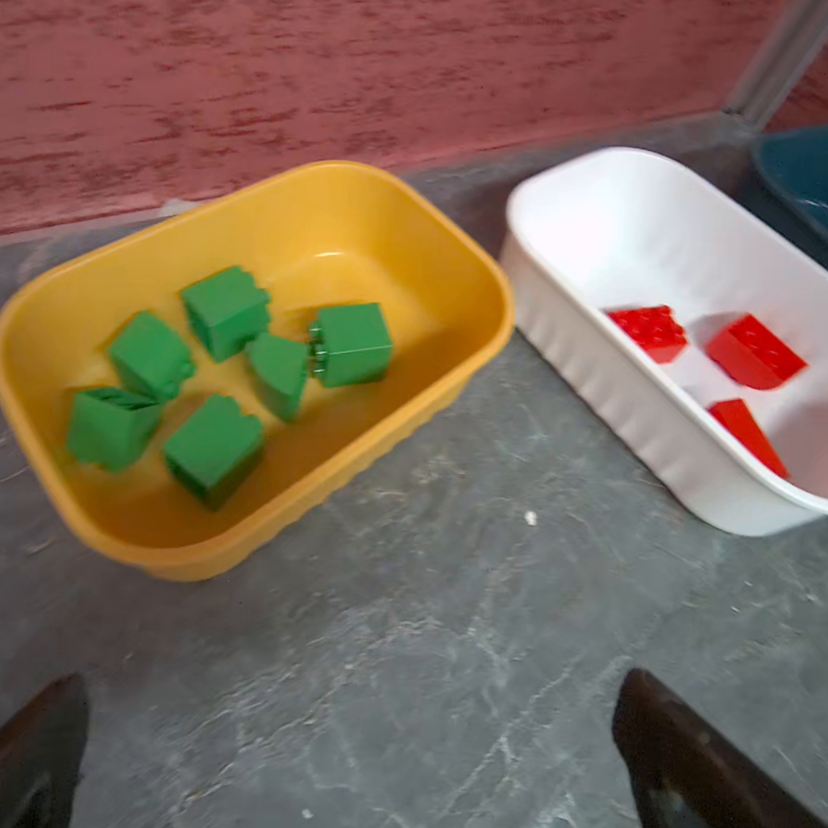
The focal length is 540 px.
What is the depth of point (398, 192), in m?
0.33
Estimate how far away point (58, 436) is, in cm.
26.0
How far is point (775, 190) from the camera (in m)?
0.37
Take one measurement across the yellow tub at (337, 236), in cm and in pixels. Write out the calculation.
True size ≈ 24.7 cm
Opposite edges: (45, 488), (429, 203)
Apparent size = √((429 - 45)² + (488 - 203)²) = 478 px
